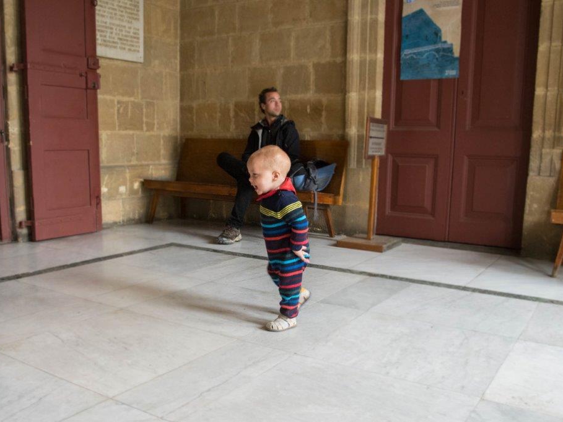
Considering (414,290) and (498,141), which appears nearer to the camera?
(414,290)

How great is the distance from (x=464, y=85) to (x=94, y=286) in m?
3.22

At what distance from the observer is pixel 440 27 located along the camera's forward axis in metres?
4.59

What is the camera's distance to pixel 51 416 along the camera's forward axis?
175cm

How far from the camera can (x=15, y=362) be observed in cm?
217

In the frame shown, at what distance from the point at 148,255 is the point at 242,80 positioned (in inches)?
89.9

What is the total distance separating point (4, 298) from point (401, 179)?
10.7 ft

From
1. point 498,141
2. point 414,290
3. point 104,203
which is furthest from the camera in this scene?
point 104,203

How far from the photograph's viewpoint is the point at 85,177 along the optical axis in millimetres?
4862

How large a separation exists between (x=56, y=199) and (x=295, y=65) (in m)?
2.45

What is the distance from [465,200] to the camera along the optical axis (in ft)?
15.2

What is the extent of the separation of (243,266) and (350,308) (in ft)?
3.61

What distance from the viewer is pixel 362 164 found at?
492cm

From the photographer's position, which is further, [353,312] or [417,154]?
[417,154]

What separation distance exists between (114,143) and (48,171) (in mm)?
894

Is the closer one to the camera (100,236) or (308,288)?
(308,288)

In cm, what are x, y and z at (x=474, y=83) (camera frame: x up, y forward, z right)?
(102, 452, 154)

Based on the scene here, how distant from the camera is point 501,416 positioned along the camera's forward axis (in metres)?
1.80

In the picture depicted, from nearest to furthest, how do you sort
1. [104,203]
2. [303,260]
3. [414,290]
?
[303,260] → [414,290] → [104,203]

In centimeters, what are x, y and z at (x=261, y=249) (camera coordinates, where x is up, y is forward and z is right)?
(-30, 442, -16)

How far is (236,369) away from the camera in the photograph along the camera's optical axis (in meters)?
2.14

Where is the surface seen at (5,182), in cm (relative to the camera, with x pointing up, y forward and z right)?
(23, 445, -221)

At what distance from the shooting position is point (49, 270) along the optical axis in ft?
11.9
